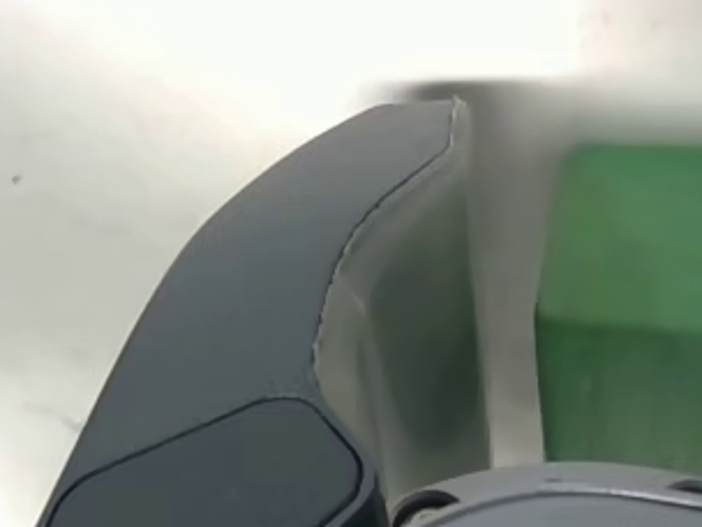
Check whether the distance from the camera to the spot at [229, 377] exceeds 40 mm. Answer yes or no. Yes.
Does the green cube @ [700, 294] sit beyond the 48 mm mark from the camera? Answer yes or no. Yes.
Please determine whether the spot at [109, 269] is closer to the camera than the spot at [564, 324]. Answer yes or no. No.
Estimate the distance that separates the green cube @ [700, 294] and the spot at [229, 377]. 61 mm.
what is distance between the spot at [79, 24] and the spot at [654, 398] 110 mm.
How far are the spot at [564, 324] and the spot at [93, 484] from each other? 61 mm.
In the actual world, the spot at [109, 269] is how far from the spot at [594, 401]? 114 mm.
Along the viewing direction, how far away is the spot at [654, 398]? 114 mm.
